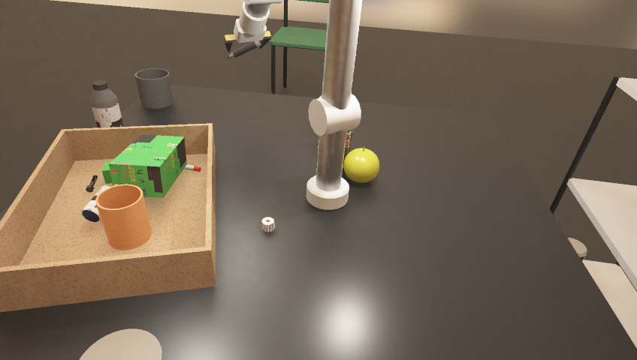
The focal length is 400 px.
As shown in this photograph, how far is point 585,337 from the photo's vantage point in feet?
1.863

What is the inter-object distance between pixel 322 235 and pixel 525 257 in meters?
0.355

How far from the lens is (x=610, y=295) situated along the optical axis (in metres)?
1.155

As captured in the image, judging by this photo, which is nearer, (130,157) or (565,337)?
(565,337)

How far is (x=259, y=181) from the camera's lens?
0.841 meters

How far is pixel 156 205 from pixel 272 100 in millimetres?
554

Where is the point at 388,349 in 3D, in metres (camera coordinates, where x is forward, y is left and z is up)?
(0.534, -0.094, -0.227)

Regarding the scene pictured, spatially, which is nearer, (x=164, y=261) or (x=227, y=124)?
(x=164, y=261)

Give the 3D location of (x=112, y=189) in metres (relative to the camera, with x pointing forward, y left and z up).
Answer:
(0.652, 0.336, -0.015)

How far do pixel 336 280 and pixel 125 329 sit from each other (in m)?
0.302

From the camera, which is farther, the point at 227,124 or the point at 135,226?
the point at 227,124

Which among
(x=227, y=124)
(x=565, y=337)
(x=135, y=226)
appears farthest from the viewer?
(x=227, y=124)

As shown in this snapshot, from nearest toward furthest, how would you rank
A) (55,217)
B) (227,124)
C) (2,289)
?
(2,289) < (55,217) < (227,124)

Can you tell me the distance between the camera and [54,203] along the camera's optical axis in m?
0.737

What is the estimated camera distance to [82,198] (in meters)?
0.755

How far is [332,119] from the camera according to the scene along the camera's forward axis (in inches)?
26.19

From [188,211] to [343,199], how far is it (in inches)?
11.44

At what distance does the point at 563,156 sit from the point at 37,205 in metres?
2.699

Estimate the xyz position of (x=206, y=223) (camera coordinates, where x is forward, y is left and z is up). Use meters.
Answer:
(0.610, 0.170, -0.066)

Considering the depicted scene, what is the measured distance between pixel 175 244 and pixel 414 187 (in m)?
0.491

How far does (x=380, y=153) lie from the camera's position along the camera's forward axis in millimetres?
968

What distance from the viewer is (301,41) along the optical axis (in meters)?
2.601

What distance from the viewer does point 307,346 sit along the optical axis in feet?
1.741
